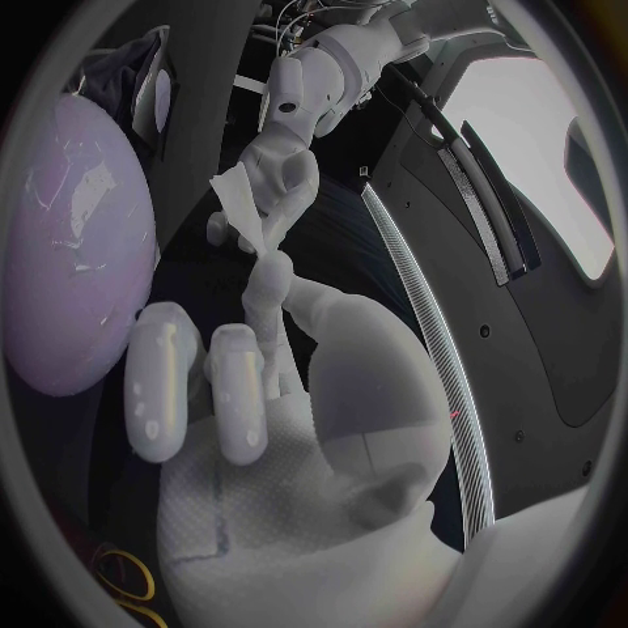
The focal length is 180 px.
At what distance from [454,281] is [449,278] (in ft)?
0.224

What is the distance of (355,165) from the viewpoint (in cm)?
259.2

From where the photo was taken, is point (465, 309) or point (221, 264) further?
point (465, 309)

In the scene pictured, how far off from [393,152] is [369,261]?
201.9 cm

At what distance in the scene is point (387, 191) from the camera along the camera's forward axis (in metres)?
2.306

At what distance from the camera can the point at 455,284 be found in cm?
129.0

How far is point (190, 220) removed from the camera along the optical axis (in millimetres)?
770

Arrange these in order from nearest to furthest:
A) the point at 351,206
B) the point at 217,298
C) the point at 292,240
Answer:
the point at 217,298
the point at 292,240
the point at 351,206

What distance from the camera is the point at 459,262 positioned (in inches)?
50.05

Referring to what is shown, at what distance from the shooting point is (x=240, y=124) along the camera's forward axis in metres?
1.636

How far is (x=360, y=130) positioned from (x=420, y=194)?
56.55 inches

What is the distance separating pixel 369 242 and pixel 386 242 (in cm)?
44.1

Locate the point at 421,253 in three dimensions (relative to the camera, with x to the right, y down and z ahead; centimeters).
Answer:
(126.8, -54.5, 169.0)

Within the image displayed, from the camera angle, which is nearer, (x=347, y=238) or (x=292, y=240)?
(x=292, y=240)

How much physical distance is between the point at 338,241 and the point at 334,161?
6.025 feet

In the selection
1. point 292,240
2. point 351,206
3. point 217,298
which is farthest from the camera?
point 351,206

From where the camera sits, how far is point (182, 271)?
25.21 inches

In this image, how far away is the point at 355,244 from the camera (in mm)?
1614

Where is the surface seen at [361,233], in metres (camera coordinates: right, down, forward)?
(0.587, -0.715, 1.827)

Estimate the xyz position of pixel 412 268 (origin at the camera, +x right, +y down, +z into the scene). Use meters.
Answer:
(1.144, -0.397, 1.716)

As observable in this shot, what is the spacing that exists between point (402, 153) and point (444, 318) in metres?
2.130

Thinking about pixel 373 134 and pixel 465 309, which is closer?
pixel 465 309

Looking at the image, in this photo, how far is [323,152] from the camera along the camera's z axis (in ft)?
7.775
